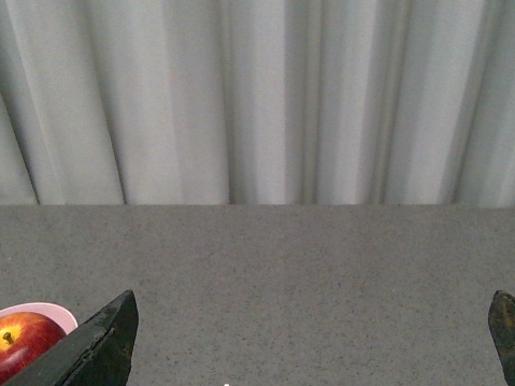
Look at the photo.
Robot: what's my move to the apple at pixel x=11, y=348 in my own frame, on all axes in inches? I can touch the apple at pixel x=11, y=348 with my fingertips by moving 8.7 inches left, 8.2 inches down and 6.6 inches forward.
